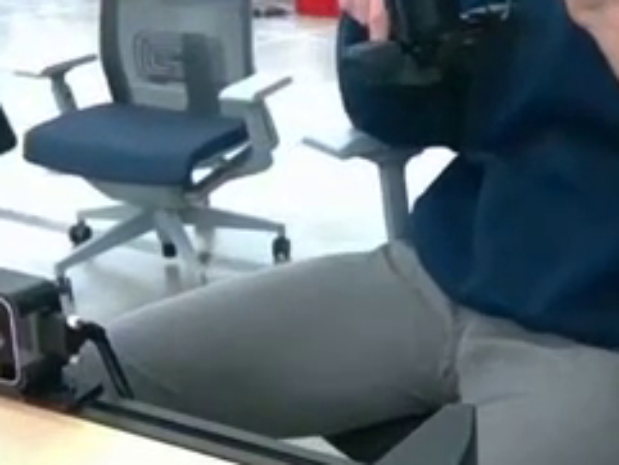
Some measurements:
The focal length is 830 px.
**Question:** Range to point (x=450, y=425)? In centimeters, please. Return JSON.
**Answer:** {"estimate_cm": 9.5}

**Question:** Range to point (x=245, y=386)? In centimeters, please. Return JSON.
**Answer:** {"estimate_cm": 62.5}

**Question:** Range to point (x=594, y=278)? In centimeters, please. Return JSON.
**Answer:** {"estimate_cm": 58.7}

